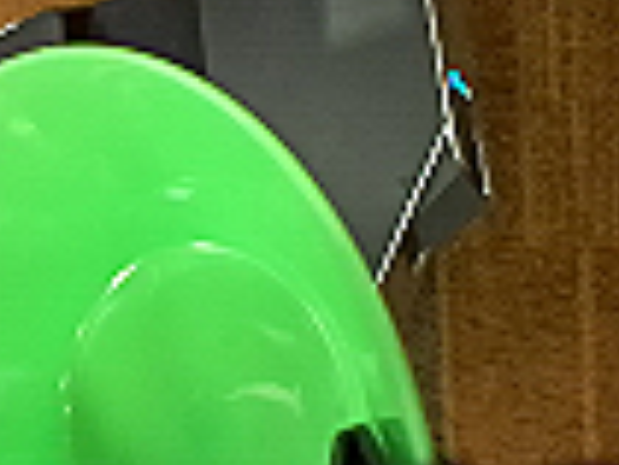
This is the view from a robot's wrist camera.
[request] How far from the camera would you say the spot at pixel 392,97 is? Tell me briefly.
[reply] I'd say 464 millimeters.
[request] What depth would a depth sensor at the camera report for the wide lime-green plastic bowl located at 79,309? Tell me briefly.
[reply] Roughly 186 millimeters.
[request] farther from camera: the spot at pixel 67,279 than the spot at pixel 439,132?
[reply] Nope.
[request] does the spot at pixel 338,332 exceed 67 millimeters in distance from the camera
[reply] Yep.
[request] I'd like the distance from the camera to the spot at pixel 191,38. Tell me briefly.
[reply] Approximately 581 millimeters.
